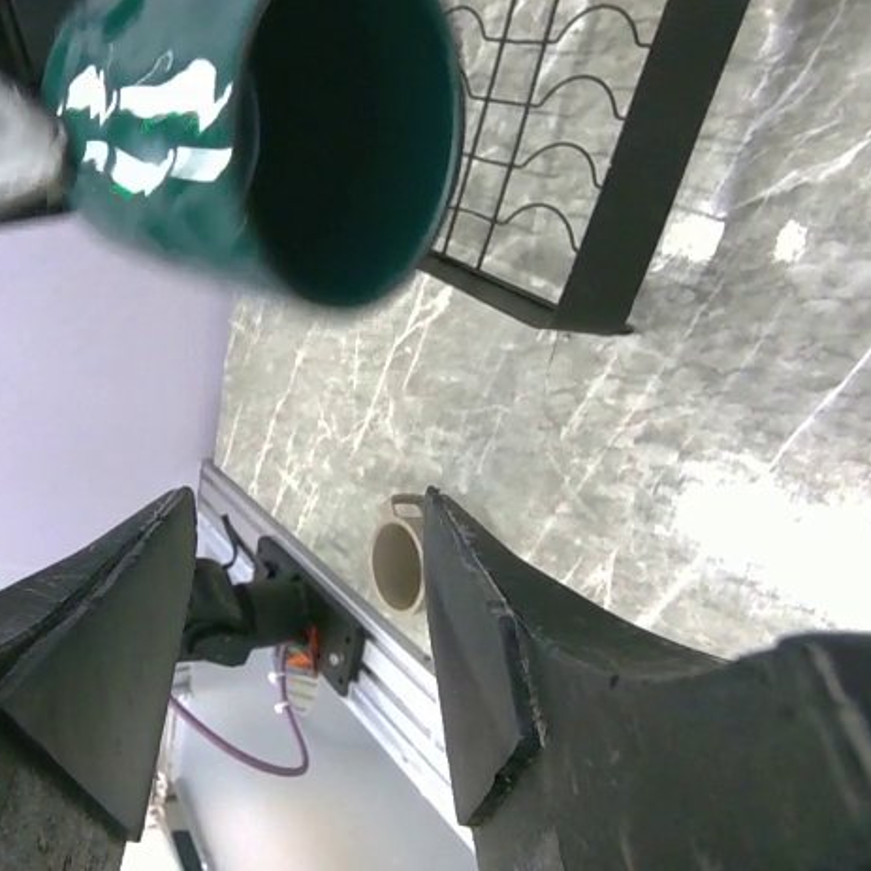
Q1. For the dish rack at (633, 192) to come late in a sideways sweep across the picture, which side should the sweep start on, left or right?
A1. left

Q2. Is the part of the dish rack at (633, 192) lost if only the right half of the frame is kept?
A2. no

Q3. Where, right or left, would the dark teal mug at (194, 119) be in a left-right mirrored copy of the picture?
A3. right

